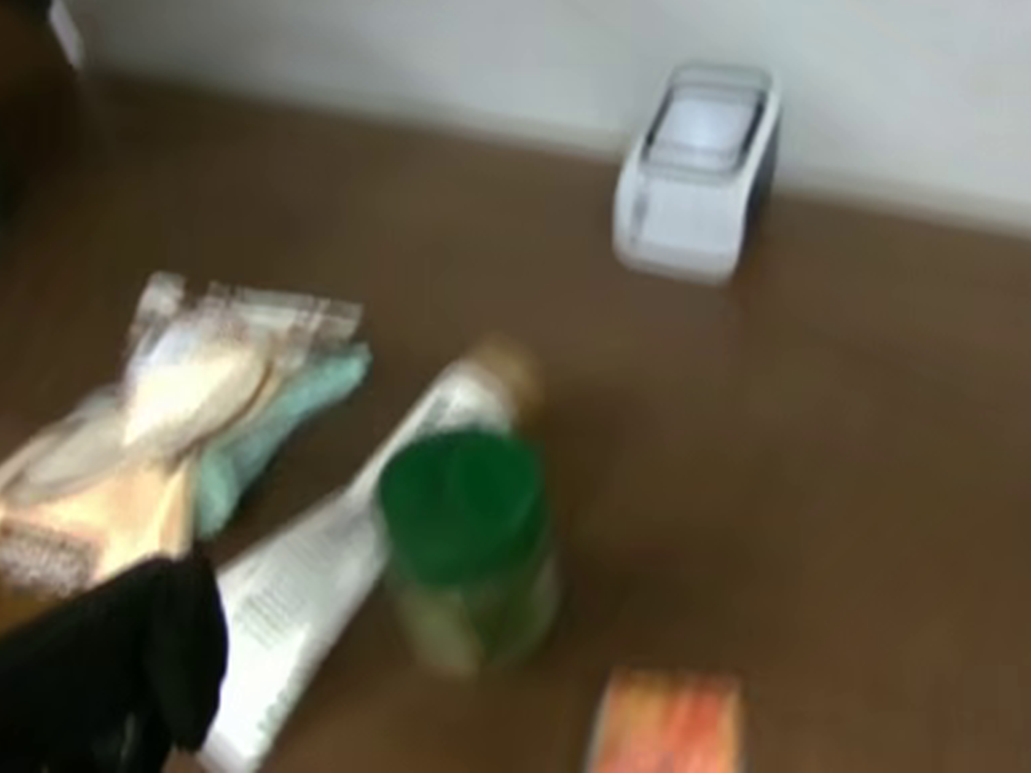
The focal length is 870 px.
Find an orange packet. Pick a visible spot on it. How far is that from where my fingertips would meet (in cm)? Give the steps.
Where the fingertips would meet: pixel (621, 607), depth ≈ 9.5 cm
Orange packet: pixel (669, 723), depth ≈ 31.7 cm
Forward = object depth − fingertip depth = 31.7 − 9.5 = 22.2 cm
Right of the fingertips ≈ 1.7 cm
Down from the fingertips ≈ 12.4 cm
Distance = √(forward² + right² + down²) = √(22.2² + 1.7² + 12.4²) = 25.5 cm
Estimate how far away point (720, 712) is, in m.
0.32
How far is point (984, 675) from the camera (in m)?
0.35
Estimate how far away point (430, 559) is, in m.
0.32
